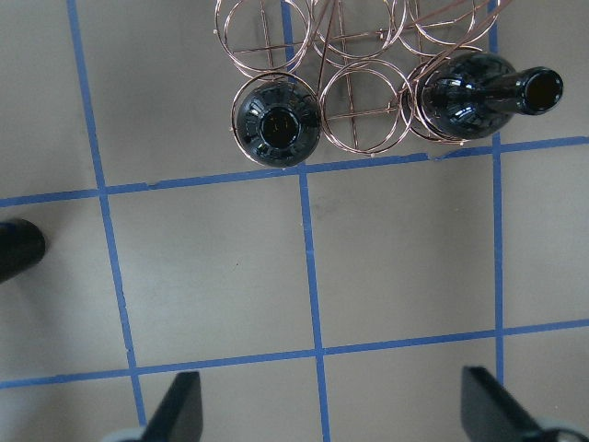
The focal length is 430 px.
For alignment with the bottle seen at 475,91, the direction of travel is right.
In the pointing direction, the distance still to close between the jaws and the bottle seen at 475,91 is 18.1 centimetres.
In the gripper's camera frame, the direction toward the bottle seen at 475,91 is up.
